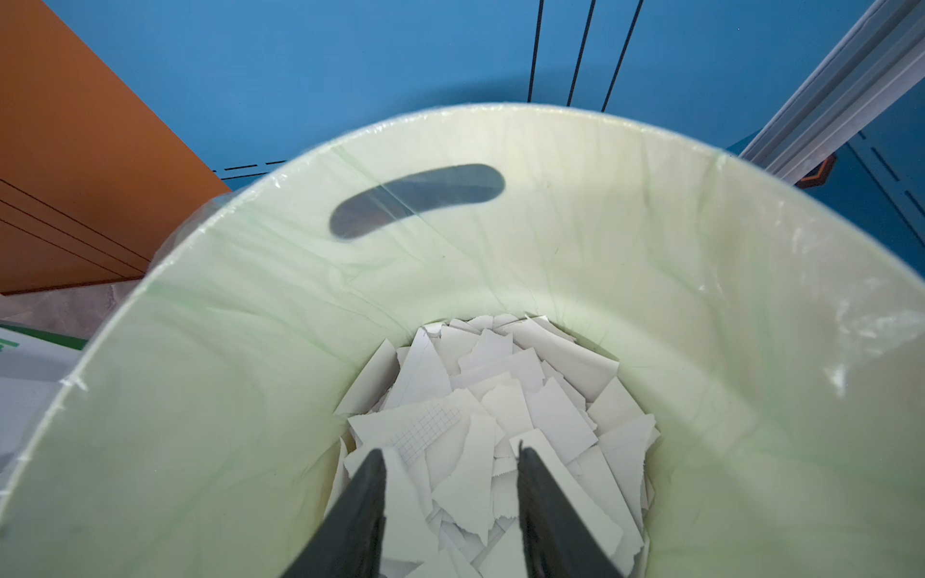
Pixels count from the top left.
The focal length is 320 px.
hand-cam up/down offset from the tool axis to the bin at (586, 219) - up 4 centimetres
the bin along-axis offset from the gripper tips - 10 centimetres
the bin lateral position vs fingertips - right 7 centimetres
